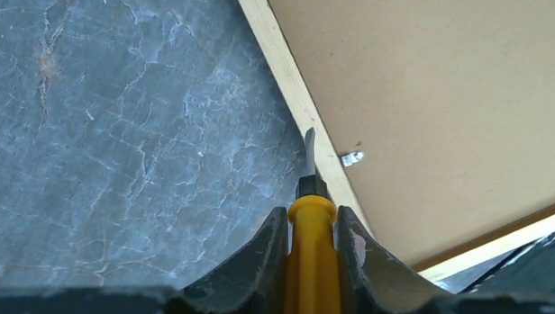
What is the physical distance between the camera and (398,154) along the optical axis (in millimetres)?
260

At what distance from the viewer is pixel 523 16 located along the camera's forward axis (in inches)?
9.06

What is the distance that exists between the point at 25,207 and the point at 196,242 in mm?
116

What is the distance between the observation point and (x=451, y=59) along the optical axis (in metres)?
0.239

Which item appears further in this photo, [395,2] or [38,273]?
[38,273]

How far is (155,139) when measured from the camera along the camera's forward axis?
0.873 feet

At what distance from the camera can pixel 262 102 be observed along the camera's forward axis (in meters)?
0.258

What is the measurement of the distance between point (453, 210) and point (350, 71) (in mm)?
129

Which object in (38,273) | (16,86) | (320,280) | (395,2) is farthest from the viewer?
(38,273)

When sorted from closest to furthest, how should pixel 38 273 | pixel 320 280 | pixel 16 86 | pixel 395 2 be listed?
pixel 320 280
pixel 395 2
pixel 16 86
pixel 38 273

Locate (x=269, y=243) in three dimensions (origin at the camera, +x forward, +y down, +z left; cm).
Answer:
(10.3, 2.3, 0.2)

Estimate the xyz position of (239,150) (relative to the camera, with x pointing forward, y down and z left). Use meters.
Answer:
(0.269, -0.004, 0.025)

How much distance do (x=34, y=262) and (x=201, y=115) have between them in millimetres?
166

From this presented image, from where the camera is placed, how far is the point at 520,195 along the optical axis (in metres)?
0.274

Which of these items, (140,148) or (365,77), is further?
(140,148)

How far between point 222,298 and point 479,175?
0.826 feet

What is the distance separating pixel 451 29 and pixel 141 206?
0.237 metres

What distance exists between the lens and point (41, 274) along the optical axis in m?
0.300

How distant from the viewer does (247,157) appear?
270 mm

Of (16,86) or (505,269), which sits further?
(505,269)

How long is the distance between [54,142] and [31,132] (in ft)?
0.046

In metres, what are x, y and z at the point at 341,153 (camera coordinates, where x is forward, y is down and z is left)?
(0.261, -0.002, -0.044)

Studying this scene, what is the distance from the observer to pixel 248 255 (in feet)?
0.315
